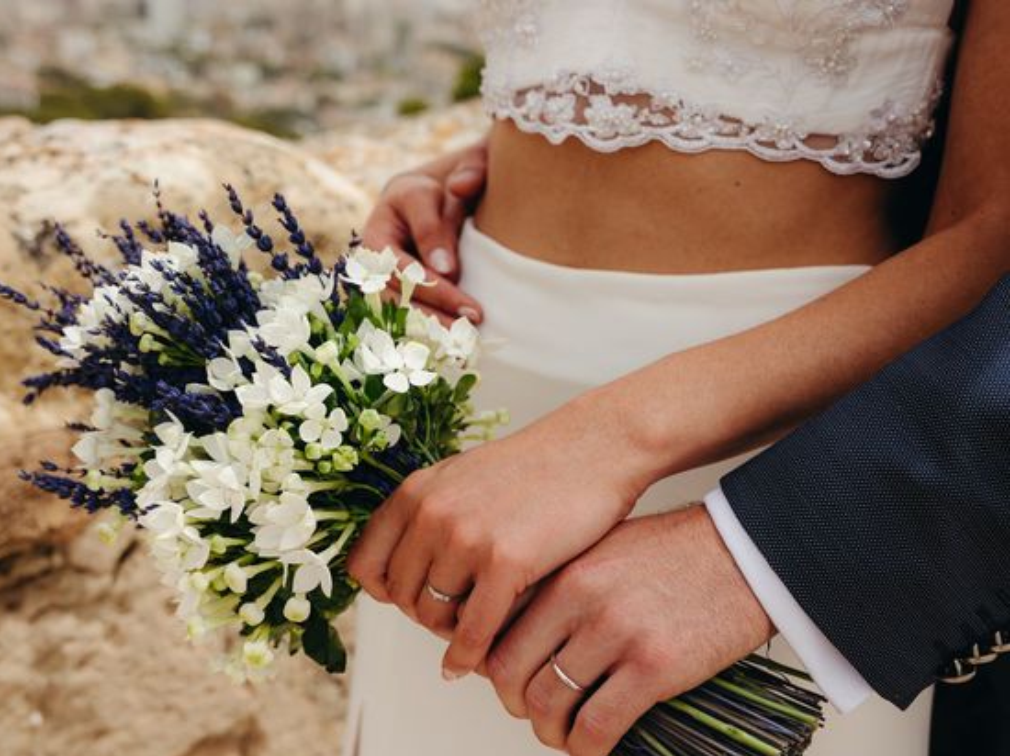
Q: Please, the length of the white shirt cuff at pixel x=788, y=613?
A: 115 millimetres
